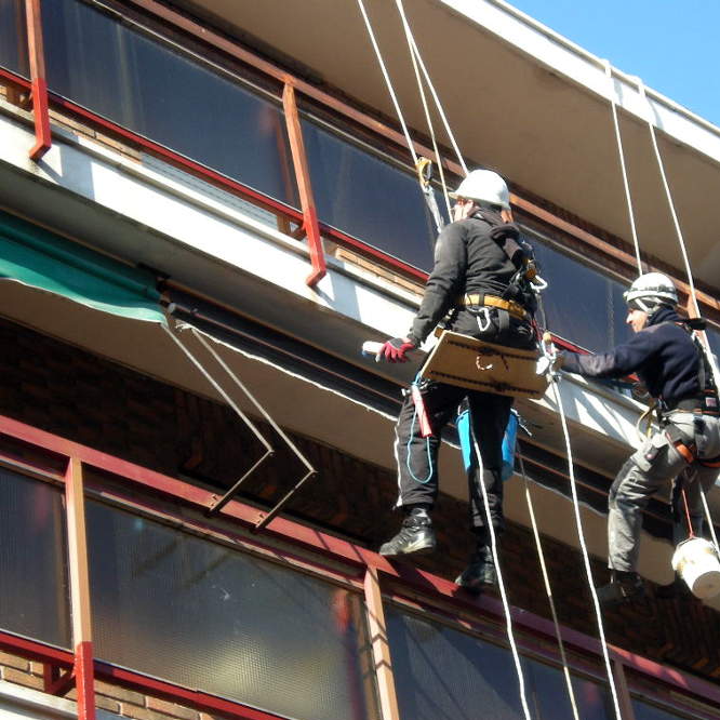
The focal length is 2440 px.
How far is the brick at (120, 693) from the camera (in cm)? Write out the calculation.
Edge pixels: (95, 692), (144, 704)
Real span ~ 18.6 cm
Apparent span = sqrt((144 - 95)**2 + (704 - 692)**2) = 50 px
Distance = focal length * real span / apparent span = 2440 * 18.6 / 50 = 907.7 cm
